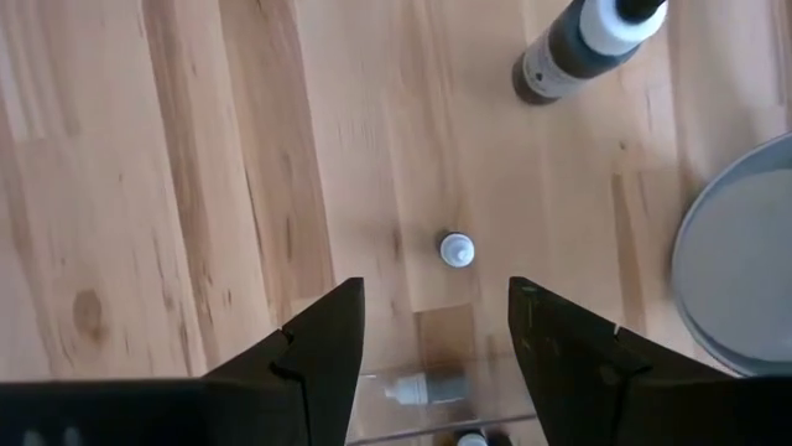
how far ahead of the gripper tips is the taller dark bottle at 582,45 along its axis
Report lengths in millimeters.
85 mm
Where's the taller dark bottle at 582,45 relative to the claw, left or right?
Right
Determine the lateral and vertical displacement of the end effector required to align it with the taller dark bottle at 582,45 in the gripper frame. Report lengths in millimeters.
Right by 64 mm, then up by 67 mm
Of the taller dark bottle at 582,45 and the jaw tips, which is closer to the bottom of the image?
The jaw tips
